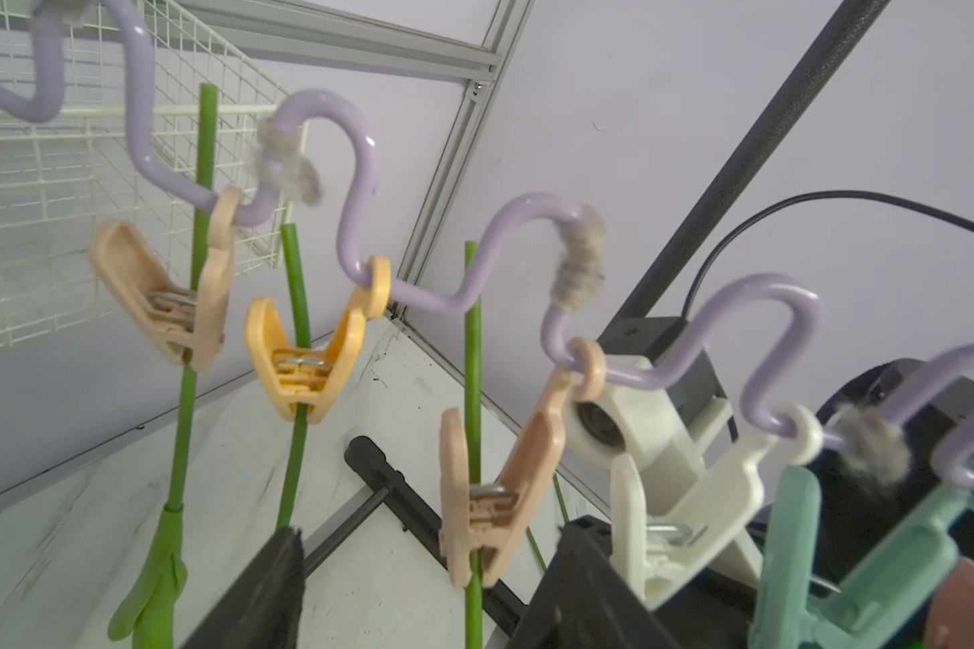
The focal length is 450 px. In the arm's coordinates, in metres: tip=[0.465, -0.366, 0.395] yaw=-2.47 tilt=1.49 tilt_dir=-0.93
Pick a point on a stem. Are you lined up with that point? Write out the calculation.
Stem: pixel (474, 628)
Going straight down, the gripper lands: below the picture
Error right in the picture: about 0.026 m
Error up in the picture: about 0.006 m
Picture right, in the arm's axes = (cos(yaw), sin(yaw)) = (cos(-2.47), sin(-2.47)) = (-0.783, -0.622)
Picture up, in the arm's axes = (-sin(yaw), cos(yaw)) = (0.622, -0.783)
Move = error right * picture right + error up * picture up = 0.026 * (-0.783, -0.622) + 0.006 * (0.622, -0.783) = (-0.017, -0.021) m
Goal = tip + move = (0.465, -0.366) + (-0.017, -0.021) = (0.448, -0.387) m
Length of the move = sqrt((-0.017)^2 + (-0.021)^2) = 0.027 m
Lined up (within 0.02 m)? 0.027 >= 0.02, so no
